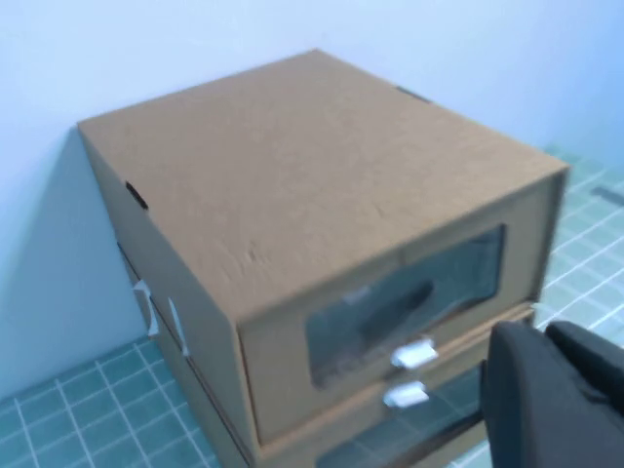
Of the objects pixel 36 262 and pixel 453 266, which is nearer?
pixel 453 266

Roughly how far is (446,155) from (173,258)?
0.228 m

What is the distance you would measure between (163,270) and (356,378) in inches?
6.71

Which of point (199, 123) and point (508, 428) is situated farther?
point (199, 123)

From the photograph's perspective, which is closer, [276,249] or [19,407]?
[276,249]

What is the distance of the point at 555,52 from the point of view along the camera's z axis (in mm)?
864

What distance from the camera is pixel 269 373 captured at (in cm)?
38.6

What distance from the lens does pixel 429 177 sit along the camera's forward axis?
449mm

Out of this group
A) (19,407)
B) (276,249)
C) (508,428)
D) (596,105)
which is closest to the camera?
(508,428)

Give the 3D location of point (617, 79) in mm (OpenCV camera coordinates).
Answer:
(514, -268, 980)

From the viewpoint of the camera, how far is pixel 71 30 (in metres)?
0.514

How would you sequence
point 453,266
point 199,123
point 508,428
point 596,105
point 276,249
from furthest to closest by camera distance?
point 596,105 → point 199,123 → point 453,266 → point 276,249 → point 508,428

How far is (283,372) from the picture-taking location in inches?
15.48

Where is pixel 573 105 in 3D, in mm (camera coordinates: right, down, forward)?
(429, -218, 953)

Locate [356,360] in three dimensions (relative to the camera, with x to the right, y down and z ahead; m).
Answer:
(0.038, 0.089, 0.446)

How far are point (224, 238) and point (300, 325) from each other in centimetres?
8.1

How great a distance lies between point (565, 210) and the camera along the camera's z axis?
34.41 inches

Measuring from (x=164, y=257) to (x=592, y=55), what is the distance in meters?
0.781

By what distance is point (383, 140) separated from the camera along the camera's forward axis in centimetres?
50.0

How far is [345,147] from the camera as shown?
49.5 centimetres

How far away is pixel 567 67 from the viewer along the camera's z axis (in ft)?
2.948

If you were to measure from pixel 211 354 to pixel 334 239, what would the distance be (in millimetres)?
124

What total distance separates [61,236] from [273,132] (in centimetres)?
25.4
